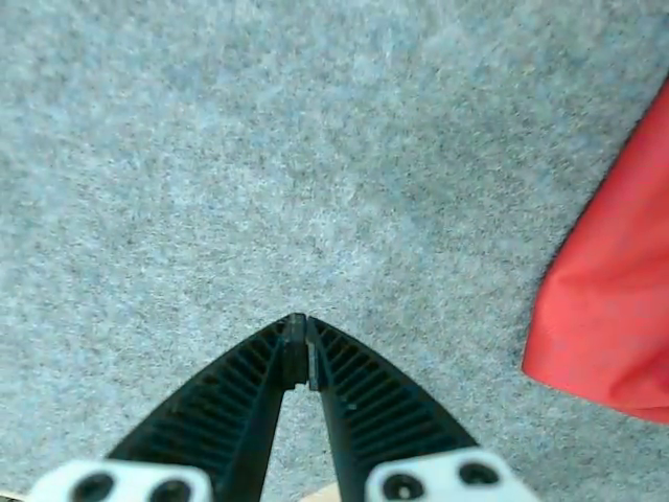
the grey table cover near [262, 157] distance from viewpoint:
16cm
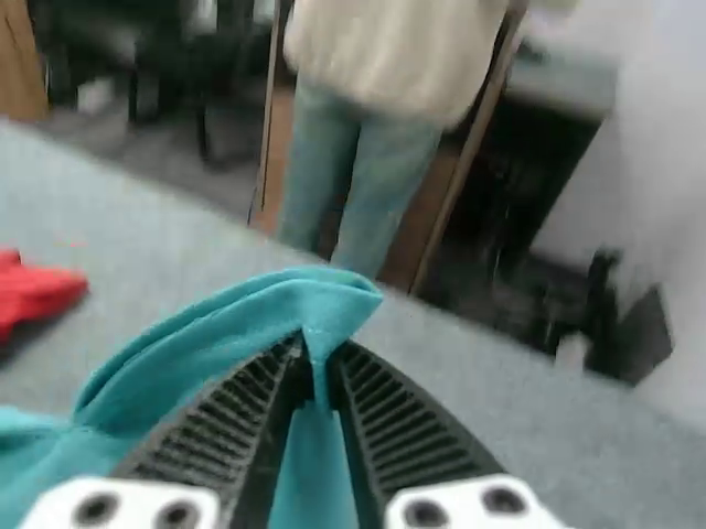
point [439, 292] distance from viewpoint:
169cm
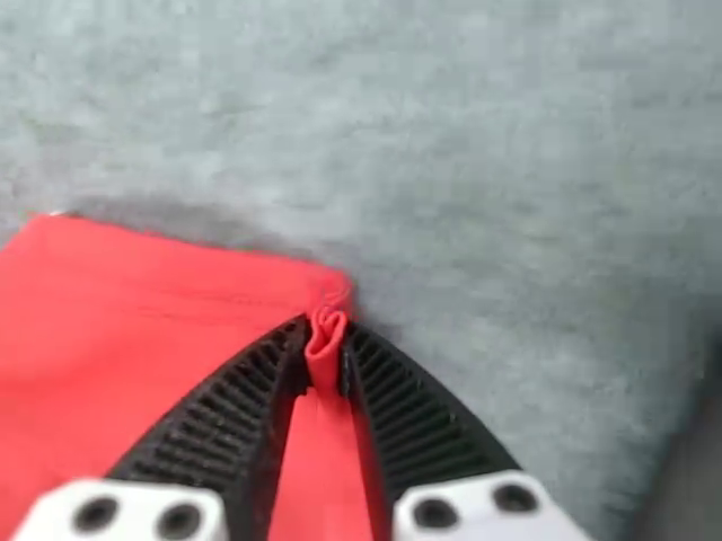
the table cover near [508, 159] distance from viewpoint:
11cm
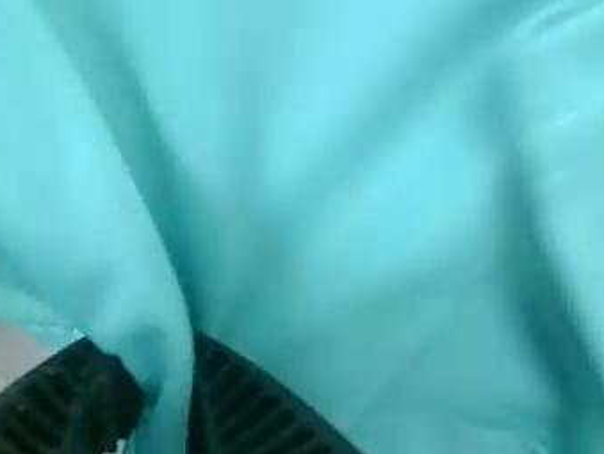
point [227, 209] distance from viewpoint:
13cm
